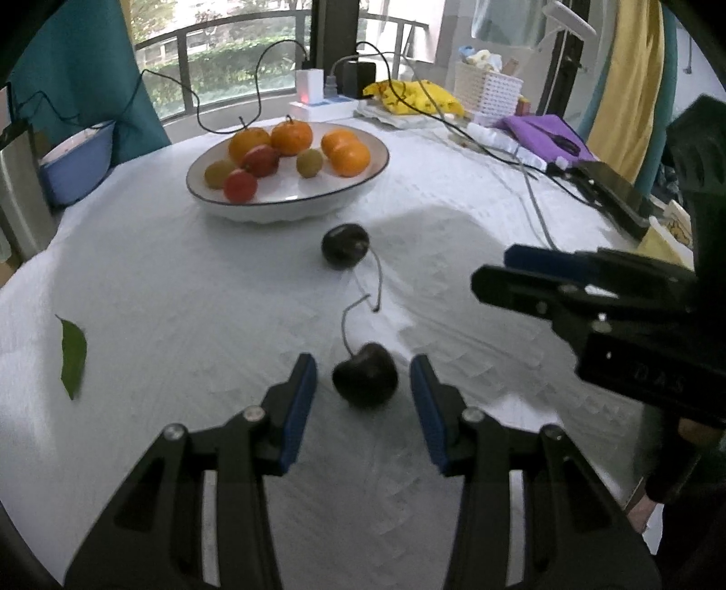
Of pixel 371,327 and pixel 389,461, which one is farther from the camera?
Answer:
pixel 371,327
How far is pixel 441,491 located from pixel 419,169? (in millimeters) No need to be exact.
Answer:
268
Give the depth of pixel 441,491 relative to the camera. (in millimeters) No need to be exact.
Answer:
92
